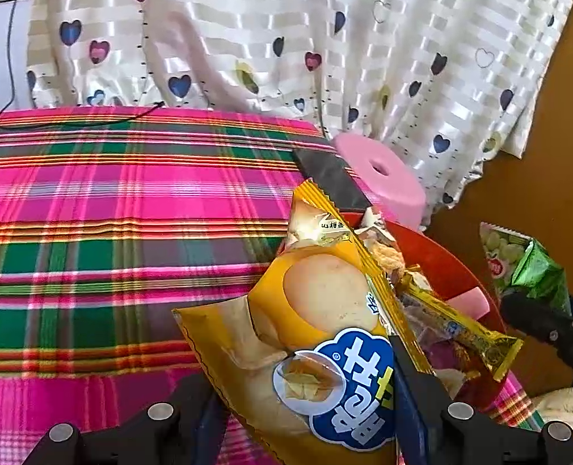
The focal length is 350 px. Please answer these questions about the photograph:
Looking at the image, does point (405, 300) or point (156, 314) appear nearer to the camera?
point (156, 314)

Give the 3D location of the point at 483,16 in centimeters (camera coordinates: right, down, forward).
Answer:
(47.1, -54.8, 63.9)

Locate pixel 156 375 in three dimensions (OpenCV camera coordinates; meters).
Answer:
(-0.090, 0.096, 0.212)

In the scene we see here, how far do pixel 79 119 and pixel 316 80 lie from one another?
1.696 ft

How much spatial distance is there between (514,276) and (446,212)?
101.9 cm

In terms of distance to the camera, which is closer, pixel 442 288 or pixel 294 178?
pixel 442 288

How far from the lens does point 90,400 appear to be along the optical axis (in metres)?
0.181

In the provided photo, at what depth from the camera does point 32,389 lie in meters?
0.169

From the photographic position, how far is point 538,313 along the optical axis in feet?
0.477

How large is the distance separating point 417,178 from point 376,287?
0.885 metres

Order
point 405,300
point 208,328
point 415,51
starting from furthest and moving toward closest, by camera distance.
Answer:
point 415,51, point 405,300, point 208,328

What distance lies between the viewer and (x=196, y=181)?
16.04 inches

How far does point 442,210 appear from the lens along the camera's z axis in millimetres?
1105

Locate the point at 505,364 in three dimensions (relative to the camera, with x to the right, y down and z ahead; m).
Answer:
(0.161, 0.096, 0.208)

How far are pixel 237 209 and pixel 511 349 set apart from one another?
0.302m

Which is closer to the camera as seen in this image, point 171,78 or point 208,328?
point 208,328

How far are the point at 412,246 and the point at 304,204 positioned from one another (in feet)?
0.805

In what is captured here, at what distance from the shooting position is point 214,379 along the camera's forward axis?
0.087 metres

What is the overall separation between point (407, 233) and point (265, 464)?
25.8cm

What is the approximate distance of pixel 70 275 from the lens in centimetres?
25.2

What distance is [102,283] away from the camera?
0.842ft

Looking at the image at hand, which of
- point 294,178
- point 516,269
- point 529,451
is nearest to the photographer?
point 529,451

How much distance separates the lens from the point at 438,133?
2.735 feet
